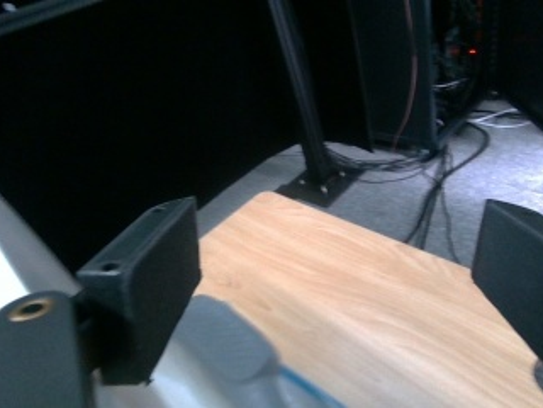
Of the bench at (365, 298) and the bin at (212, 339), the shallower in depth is the bin.
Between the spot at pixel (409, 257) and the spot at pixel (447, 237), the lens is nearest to the spot at pixel (409, 257).
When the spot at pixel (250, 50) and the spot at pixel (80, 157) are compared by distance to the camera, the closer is the spot at pixel (80, 157).
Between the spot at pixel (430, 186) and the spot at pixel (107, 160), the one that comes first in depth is the spot at pixel (107, 160).
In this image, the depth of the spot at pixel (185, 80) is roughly 127.5 cm.
